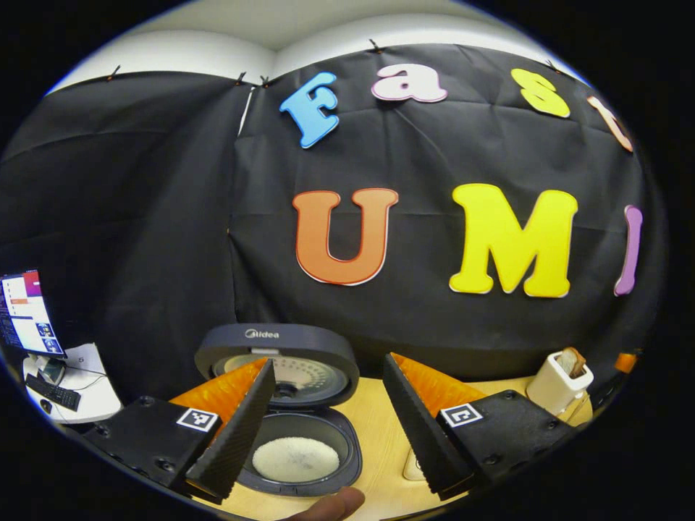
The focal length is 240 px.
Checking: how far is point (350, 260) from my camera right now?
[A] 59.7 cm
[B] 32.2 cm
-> [A]
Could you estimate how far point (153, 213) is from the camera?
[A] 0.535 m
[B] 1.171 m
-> [A]
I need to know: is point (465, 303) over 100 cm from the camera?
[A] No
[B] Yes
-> [A]
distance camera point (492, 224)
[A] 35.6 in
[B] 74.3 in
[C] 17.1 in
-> [C]
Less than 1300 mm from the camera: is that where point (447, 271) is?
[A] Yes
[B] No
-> [A]
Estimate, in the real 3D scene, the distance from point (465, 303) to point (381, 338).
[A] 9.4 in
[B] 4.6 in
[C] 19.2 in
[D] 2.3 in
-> [A]
